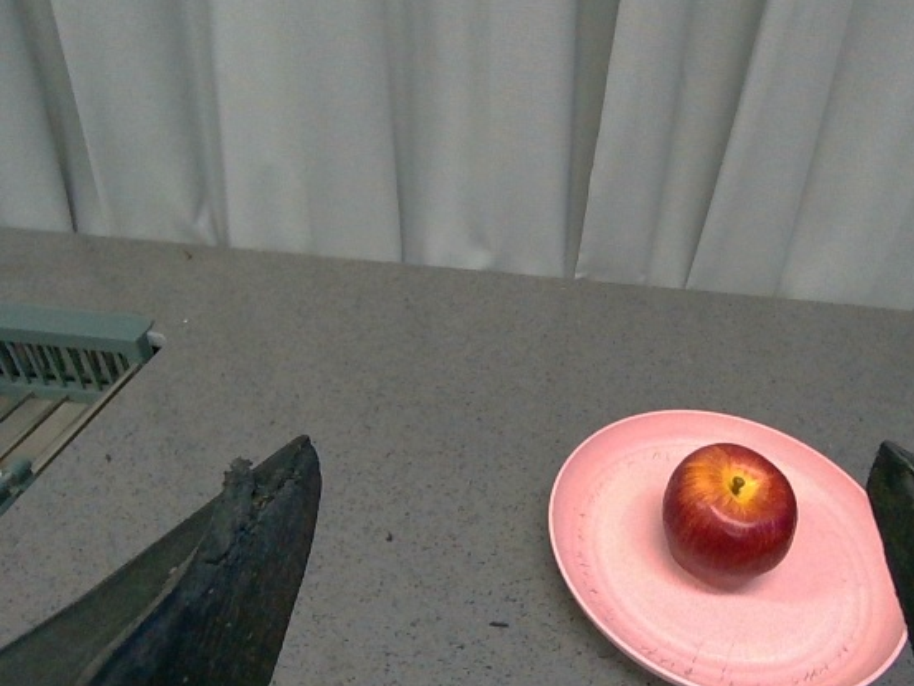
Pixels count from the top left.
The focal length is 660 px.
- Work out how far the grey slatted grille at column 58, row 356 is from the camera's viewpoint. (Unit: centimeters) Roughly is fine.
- Around 63 centimeters
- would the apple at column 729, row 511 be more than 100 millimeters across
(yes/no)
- No
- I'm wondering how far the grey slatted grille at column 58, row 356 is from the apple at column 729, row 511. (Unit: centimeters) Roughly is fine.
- Around 63 centimeters
